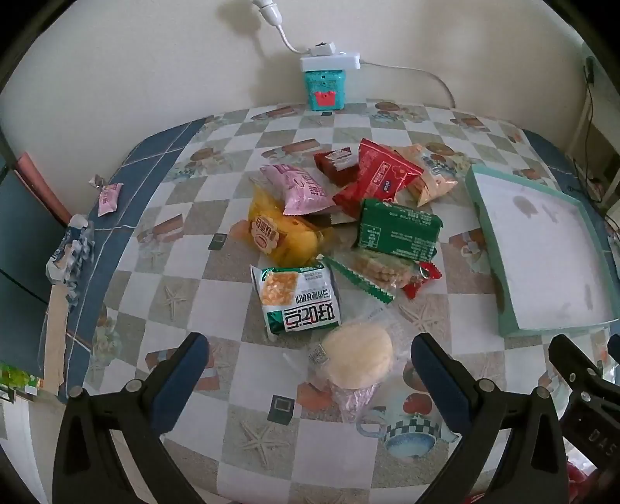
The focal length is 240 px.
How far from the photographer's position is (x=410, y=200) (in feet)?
0.874

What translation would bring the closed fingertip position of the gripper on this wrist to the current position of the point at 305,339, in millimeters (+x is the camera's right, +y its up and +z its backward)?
(-3, -30, -74)

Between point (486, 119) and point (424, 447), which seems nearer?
point (424, 447)

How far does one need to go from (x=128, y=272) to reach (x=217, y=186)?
187 mm

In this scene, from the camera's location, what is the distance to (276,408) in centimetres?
17.5

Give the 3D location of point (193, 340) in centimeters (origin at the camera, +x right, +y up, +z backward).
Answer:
(-5.0, -3.2, -9.0)

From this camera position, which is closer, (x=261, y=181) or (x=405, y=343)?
(x=405, y=343)

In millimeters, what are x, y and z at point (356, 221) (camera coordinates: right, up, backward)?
(53, 51, -259)

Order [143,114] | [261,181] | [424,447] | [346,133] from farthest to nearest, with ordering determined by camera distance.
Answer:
1. [143,114]
2. [346,133]
3. [261,181]
4. [424,447]

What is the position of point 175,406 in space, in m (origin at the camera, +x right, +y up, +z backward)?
(-0.049, -0.052, -0.067)

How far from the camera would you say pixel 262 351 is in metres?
0.204

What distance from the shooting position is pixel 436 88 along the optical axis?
36.8 centimetres

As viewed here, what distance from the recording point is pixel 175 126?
51.0 cm

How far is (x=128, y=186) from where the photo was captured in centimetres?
39.6

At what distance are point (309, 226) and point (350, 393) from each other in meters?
0.150

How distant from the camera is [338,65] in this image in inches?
12.71

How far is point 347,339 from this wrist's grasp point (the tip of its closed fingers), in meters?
0.055

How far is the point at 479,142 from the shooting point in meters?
0.323

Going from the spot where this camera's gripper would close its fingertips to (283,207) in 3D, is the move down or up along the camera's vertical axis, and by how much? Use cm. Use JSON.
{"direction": "up", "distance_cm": 9.2}

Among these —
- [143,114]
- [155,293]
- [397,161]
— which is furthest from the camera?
[143,114]

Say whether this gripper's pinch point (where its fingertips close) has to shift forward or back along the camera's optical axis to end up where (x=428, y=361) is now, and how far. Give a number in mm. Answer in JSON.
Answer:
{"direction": "back", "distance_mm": 50}

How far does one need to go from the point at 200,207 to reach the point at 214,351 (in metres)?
0.207

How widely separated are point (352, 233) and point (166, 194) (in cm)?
31.9

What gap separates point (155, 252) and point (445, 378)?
1.128 ft

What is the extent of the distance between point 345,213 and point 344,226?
0.015 m

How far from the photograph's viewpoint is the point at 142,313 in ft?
0.779

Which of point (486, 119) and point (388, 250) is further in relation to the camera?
point (486, 119)
